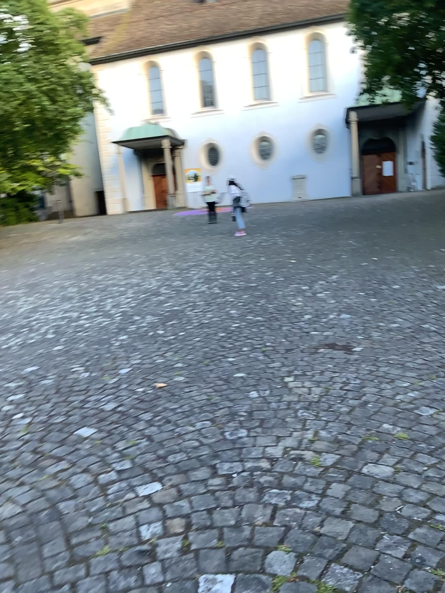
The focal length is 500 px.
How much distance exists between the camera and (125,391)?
3201 millimetres

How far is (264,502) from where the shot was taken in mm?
1797

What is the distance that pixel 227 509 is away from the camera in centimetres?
177

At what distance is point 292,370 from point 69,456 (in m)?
1.55

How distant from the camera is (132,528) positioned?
1.72 metres

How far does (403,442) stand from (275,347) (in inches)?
70.2

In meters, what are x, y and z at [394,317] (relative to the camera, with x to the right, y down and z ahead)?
(1.51, 0.24, 4.33)

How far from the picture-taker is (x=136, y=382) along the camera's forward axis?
3.37 metres

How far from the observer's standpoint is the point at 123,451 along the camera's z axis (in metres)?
2.32

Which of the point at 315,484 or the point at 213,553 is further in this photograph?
the point at 315,484

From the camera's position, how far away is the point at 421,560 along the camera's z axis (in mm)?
1438

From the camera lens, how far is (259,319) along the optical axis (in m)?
4.83

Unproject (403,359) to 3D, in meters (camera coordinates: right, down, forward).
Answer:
(1.20, 0.46, 3.27)

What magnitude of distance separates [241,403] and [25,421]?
4.04 ft

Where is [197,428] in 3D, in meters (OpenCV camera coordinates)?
(-0.12, 0.70, 2.51)

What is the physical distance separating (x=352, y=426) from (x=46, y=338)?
353 cm

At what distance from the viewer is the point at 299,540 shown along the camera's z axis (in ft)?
5.19

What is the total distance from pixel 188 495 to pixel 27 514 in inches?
24.1

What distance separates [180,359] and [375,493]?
221 centimetres
